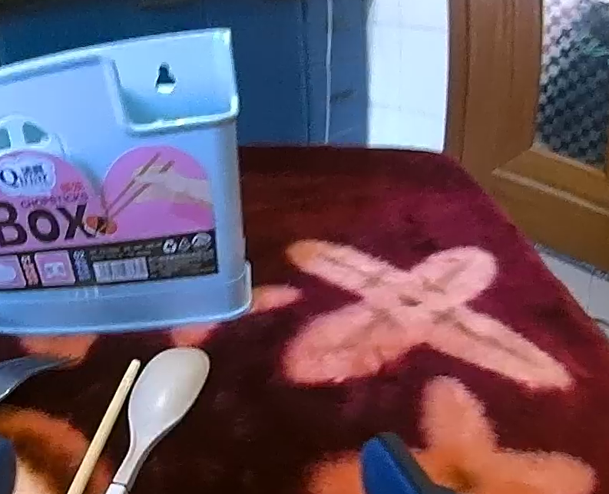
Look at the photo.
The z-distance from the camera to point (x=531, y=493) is 0.5 ft.
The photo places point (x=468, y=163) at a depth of 5.0 ft.
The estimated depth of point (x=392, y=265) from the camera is 0.9 ft.
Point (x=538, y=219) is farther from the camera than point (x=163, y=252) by 4.0 ft.
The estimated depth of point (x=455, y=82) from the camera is 4.7 ft.
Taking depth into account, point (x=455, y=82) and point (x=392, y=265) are 4.4 ft apart.
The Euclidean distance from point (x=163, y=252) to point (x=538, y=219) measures 4.9 ft.
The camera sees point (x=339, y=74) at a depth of 4.6 ft.
